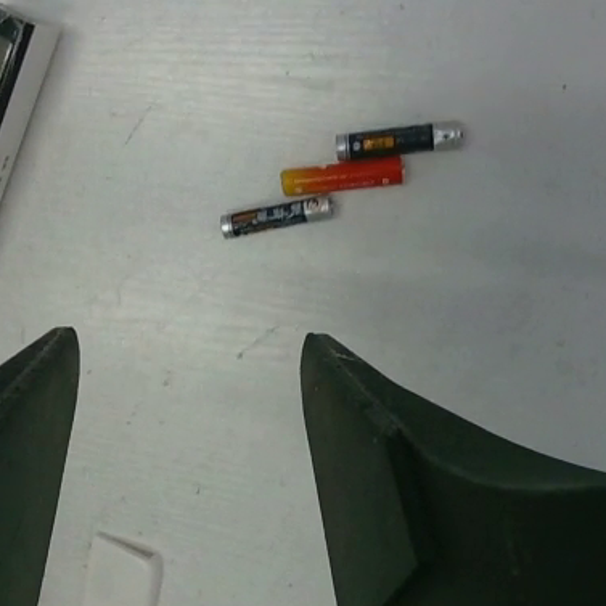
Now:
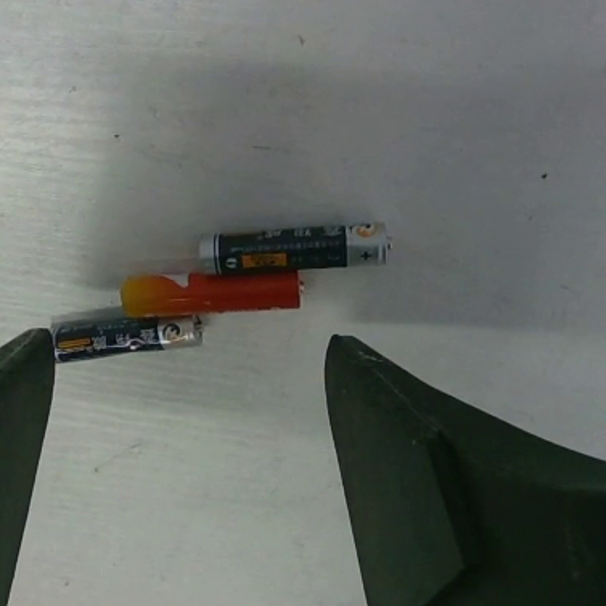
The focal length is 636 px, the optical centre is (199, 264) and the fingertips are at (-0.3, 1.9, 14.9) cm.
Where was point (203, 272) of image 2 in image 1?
[337, 160]
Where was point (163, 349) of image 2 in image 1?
[305, 221]
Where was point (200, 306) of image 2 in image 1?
[333, 184]
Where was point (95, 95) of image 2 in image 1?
[277, 47]
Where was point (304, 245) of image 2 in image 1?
[404, 131]
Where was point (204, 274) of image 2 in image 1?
[337, 162]
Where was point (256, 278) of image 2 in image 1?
[372, 162]
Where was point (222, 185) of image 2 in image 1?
[351, 102]
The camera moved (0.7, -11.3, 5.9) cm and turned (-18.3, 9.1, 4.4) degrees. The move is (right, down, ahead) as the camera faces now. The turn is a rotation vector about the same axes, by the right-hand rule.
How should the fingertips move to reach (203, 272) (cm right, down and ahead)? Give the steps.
Match in image 1: (337, 160)
Lens distortion: small
Without the rotation = (337, 160) rotated by (18.3, -9.1, -4.4) degrees = (225, -71)
Disparity in y = -71 - 272 = -343 px
Pixels from centre = -71 - 264 = -335 px
Depth = (focal length * move down - pixels from centre * move ahead) / disparity = (636 * (-11.3) - (-335) * 5.9) / (-343) = (-7186.8 - (-1976.5)) / (-343) = -5210.3 / (-343) = 15.2 cm
Right of the camera = (x - centre x) * depth / focal length = (203 - 199) * 15.2 / 636 = 0.1 cm
Down from the camera = (y - centre y) * depth / focal length = (272 - 264) * 15.2 / 636 = 0.2 cm
Offset = (right, down, depth) - fingertips = (0.1, 0.2, 15.2) - (-0.3, 1.9, 14.9) = (0.4, -1.7, 0.3) cm
Would the fingertips close on that exact spot? maybe
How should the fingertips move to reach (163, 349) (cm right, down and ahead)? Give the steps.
Match in image 1: (305, 221)
Lens distortion: small
Without the rotation = (305, 221) rotated by (18.3, -9.1, -4.4) degrees = (194, 2)
Disparity in y = 2 - 349 = -347 px
Pixels from centre = 2 - 264 = -262 px
Depth = (focal length * move down - pixels from centre * move ahead) / disparity = (636 * (-11.3) - (-262) * 5.9) / (-347) = (-7186.8 - (-1545.8)) / (-347) = -5641 / (-347) = 16.3 cm
Right of the camera = (x - centre x) * depth / focal length = (163 - 199) * 16.3 / 636 = -0.9 cm
Down from the camera = (y - centre y) * depth / focal length = (349 - 264) * 16.3 / 636 = 2.2 cm
Offset = (right, down, depth) - fingertips = (-0.9, 2.2, 16.3) - (-0.3, 1.9, 14.9) = (-0.6, 0.3, 1.4) cm
Would the fingertips close on that exact spot? maybe
